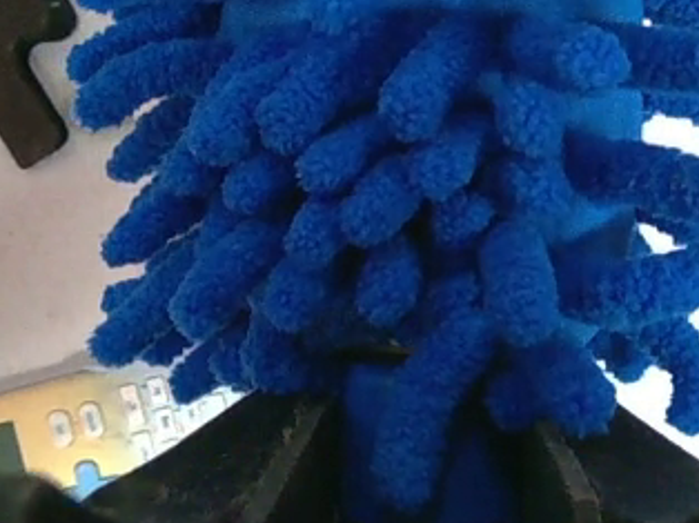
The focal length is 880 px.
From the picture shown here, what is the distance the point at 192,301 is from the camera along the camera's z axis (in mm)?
103

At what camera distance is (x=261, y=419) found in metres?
0.097

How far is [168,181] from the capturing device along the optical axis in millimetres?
109

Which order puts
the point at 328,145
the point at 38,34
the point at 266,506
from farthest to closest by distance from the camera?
the point at 38,34, the point at 328,145, the point at 266,506

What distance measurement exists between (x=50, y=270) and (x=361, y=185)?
24.3cm

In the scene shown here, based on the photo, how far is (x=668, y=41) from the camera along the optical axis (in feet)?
0.291

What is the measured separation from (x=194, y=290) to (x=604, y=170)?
0.157 ft

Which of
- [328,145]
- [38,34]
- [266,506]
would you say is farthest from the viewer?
[38,34]

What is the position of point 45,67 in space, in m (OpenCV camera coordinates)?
(-0.105, -0.068, 0.312)

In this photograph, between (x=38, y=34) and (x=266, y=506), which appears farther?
(x=38, y=34)

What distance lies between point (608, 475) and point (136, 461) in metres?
0.241

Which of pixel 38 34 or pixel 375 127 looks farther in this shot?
pixel 38 34

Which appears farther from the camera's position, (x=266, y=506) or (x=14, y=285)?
(x=14, y=285)

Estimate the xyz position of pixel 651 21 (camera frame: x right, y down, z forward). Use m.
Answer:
(0.036, -0.029, 0.100)

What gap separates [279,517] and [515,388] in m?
0.032

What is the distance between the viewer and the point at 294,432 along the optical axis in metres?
0.091

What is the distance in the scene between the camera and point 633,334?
10.6 centimetres

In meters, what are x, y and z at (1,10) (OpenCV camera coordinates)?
(-0.115, -0.084, 0.298)

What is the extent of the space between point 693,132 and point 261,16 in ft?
0.847

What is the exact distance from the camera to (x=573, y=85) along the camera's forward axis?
0.088 metres

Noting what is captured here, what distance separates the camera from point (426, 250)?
0.098 meters

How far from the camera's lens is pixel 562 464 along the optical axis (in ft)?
0.262
